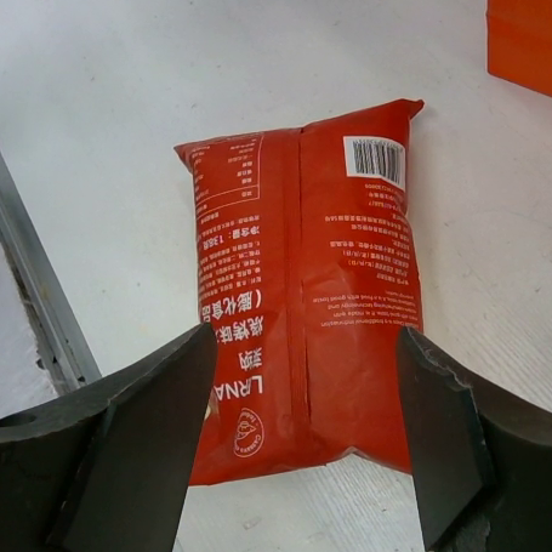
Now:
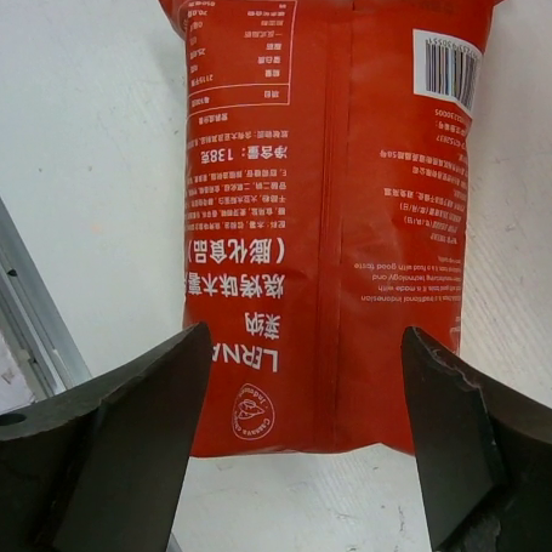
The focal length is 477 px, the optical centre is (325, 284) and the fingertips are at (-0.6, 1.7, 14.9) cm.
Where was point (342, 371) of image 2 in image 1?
[313, 385]
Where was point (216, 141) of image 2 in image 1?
[212, 232]
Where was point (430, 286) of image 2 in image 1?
[378, 312]
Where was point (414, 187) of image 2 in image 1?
[354, 238]
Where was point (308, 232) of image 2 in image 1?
[277, 281]
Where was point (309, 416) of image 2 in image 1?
[290, 427]
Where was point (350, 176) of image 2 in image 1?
[304, 237]
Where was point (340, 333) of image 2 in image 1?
[307, 355]
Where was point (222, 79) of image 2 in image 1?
[214, 190]
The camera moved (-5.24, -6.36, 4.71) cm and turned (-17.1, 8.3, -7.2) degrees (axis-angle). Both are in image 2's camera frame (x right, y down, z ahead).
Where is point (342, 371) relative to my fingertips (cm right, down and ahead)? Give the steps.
Same point in image 1: (313, 385)
Lens distortion: small
Corrected for the turn = (313, 385) rotated by (17.1, -8.3, 7.2) degrees = (240, 235)
Shift in y = 235 - 371 = -136 px
Pixels from centre = 235 - 284 = -49 px
Depth = (focal length * move down - pixels from centre * move ahead) / shift = (477 * (-6.36) - (-49) * 4.71) / (-136) = (-3033.72 - (-230.79)) / (-136) = -2802.93 / (-136) = 20.6 cm
Right of the camera = (x - centre x) * depth / focal length = (342 - 325) * 20.6 / 477 = 0.7 cm
Down from the camera = (y - centre y) * depth / focal length = (371 - 284) * 20.6 / 477 = 3.8 cm
From the fingertips = (right, down, depth) - fingertips = (0.7, 3.8, 20.6) - (-0.6, 1.7, 14.9) = (1.3, 2.1, 5.7) cm
If I closed now, would that point be between the fingertips? no
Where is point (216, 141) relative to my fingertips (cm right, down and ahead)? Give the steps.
Same point in image 1: (212, 232)
Lens distortion: small
Corrected for the turn = (212, 232) rotated by (17.1, -8.3, 7.2) degrees = (140, 51)
Shift in y = 51 - 141 = -90 px
Pixels from centre = 51 - 284 = -233 px
Depth = (focal length * move down - pixels from centre * move ahead) / shift = (477 * (-6.36) - (-233) * 4.71) / (-90) = (-3033.72 - (-1097.43)) / (-90) = -1936.29 / (-90) = 21.5 cm
Right of the camera = (x - centre x) * depth / focal length = (216 - 325) * 21.5 / 477 = -4.9 cm
Down from the camera = (y - centre y) * depth / focal length = (141 - 284) * 21.5 / 477 = -6.4 cm
From the fingertips = (right, down, depth) - fingertips = (-4.9, -6.4, 21.5) - (-0.6, 1.7, 14.9) = (-4.3, -8.1, 6.6) cm
If I closed now, would that point be between the fingertips? no
